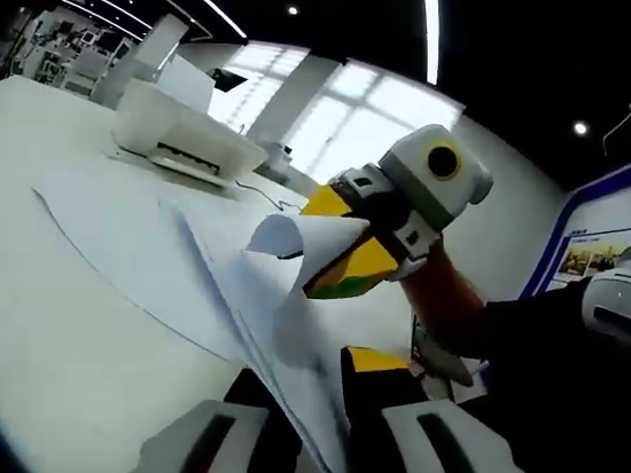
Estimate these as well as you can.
whether point 391,138 is farther from the viewer than the white printer seen at 179,131
(Y/N) -> Y
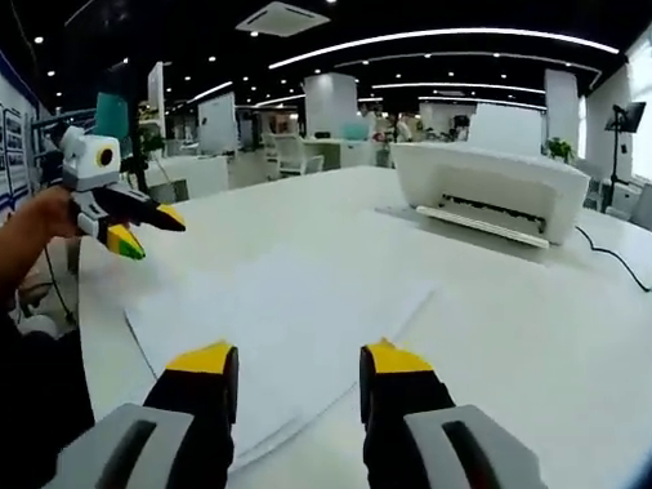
whether the papers seen at 273,311 is farther from the viewer than point 181,114
(Y/N) -> N
